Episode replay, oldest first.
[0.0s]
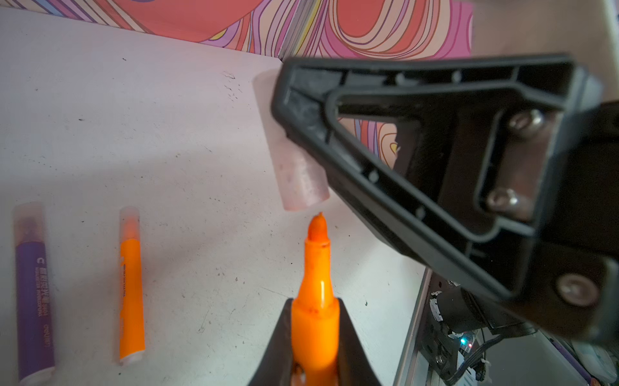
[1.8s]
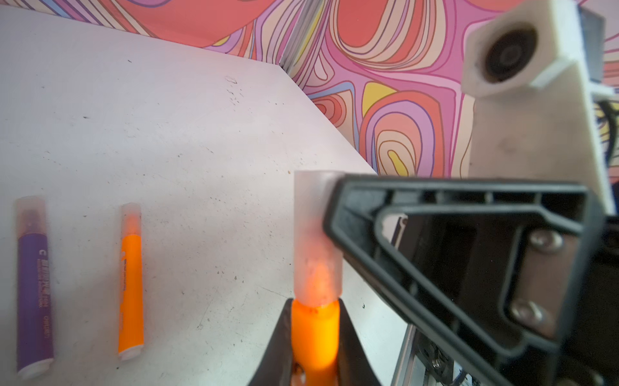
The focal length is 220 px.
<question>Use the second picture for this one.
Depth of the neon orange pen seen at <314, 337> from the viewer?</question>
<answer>The neon orange pen seen at <314, 337> sits 61 mm from the camera.</answer>
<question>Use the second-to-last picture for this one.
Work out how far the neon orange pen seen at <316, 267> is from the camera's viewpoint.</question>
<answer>The camera sees the neon orange pen seen at <316, 267> at a depth of 68 mm.</answer>
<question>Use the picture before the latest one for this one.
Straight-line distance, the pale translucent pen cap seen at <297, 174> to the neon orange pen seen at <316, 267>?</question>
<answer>The direct distance between the pale translucent pen cap seen at <297, 174> and the neon orange pen seen at <316, 267> works out to 28 mm.</answer>
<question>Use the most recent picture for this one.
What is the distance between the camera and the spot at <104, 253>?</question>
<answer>The camera sees the spot at <104, 253> at a depth of 201 mm.</answer>
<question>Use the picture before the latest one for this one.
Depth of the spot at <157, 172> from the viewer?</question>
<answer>The estimated depth of the spot at <157, 172> from the camera is 277 mm.</answer>
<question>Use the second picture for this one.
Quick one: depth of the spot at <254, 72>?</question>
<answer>The distance from the camera to the spot at <254, 72> comes out to 614 mm.</answer>
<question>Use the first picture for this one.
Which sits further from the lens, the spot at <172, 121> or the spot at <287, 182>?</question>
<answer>Checking the spot at <287, 182> against the spot at <172, 121>, the farther from the camera turns out to be the spot at <172, 121>.</answer>
